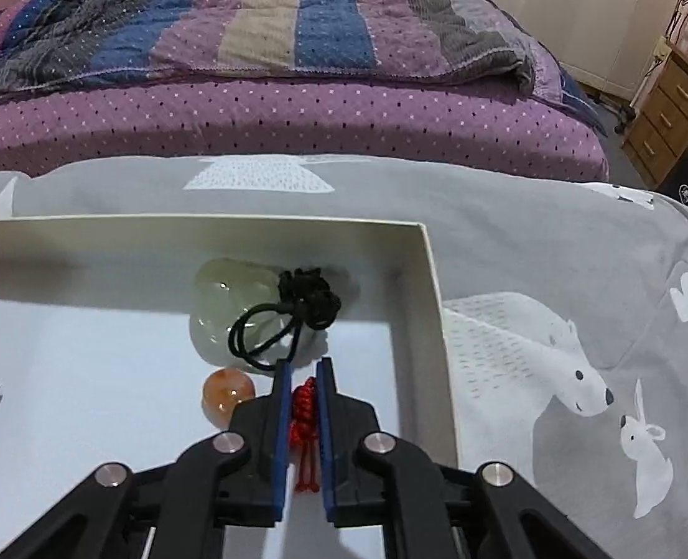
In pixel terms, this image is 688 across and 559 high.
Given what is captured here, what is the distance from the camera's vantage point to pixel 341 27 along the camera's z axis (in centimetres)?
72.1

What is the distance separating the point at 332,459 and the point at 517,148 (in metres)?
0.80

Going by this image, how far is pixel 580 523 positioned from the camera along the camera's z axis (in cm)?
10.9

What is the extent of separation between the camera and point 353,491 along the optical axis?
6.5 centimetres

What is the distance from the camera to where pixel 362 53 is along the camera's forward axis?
2.203ft

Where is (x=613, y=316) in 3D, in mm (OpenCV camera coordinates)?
(138, 20, 160)

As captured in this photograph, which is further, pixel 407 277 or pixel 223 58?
pixel 223 58

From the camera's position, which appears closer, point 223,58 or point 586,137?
point 223,58

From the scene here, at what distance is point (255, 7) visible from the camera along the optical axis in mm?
789

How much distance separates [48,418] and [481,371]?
170 millimetres

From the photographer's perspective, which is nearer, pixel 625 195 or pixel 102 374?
pixel 102 374

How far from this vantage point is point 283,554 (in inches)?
3.95

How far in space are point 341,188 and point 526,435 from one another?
0.449 ft

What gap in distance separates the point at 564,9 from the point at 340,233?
2.39m

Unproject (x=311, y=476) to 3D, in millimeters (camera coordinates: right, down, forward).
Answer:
(-9, 64, 113)

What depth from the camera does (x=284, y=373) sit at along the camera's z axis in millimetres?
109

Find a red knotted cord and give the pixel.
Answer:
[305,415]

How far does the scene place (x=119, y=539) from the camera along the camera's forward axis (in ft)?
0.15
